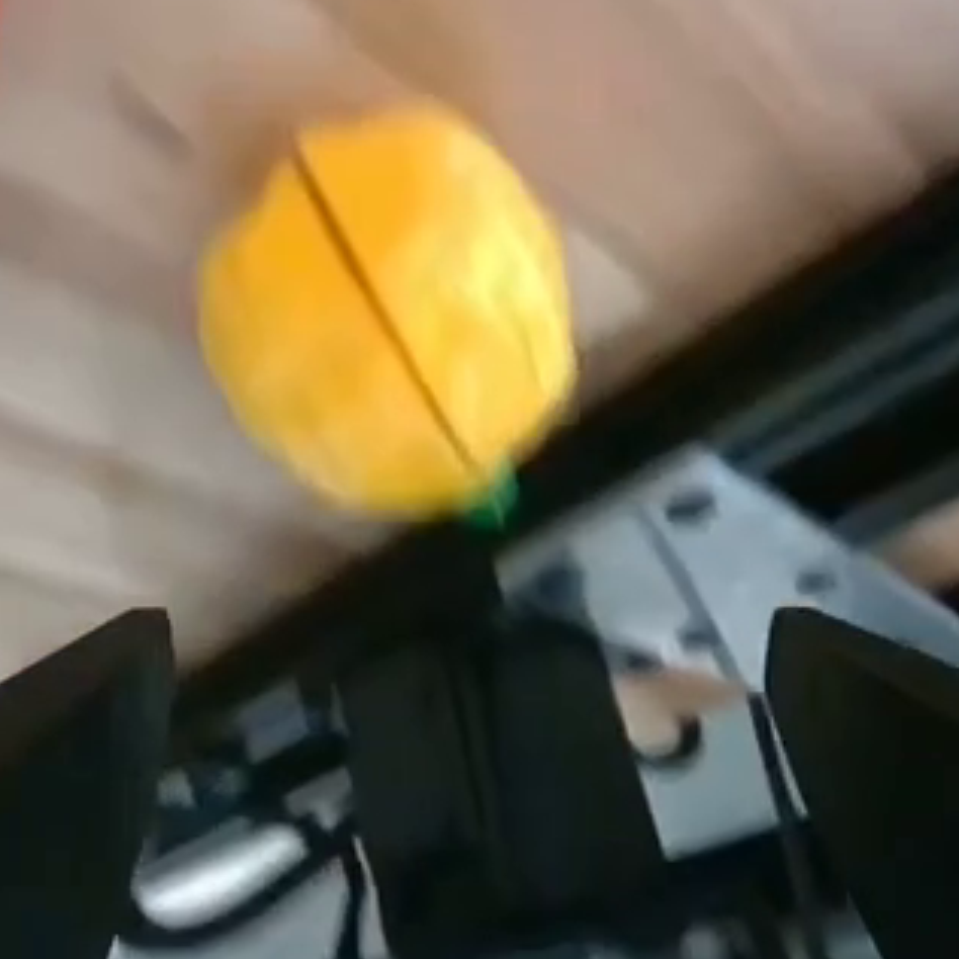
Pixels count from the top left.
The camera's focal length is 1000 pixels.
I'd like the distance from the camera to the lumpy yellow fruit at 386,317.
10.9 cm.
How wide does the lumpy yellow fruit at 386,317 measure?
4.6 cm.
